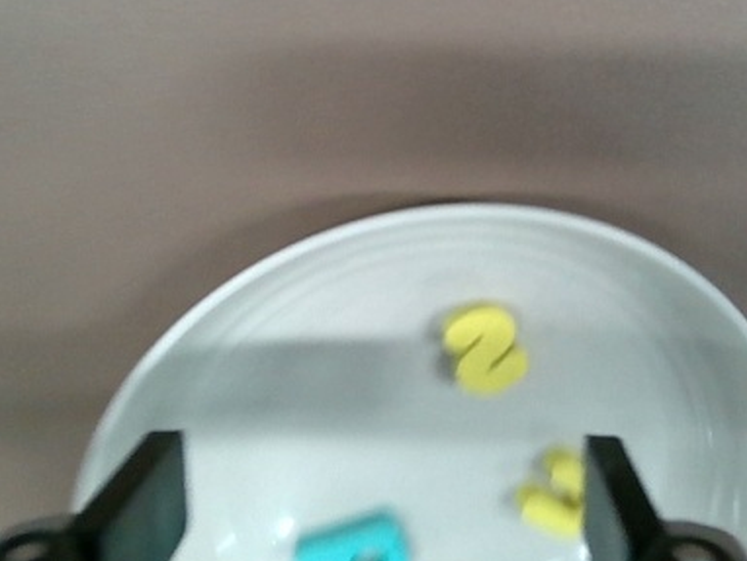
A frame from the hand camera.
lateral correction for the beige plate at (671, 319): right
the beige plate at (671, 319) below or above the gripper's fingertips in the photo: above
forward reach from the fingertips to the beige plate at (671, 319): 51 mm
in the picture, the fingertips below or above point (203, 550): above
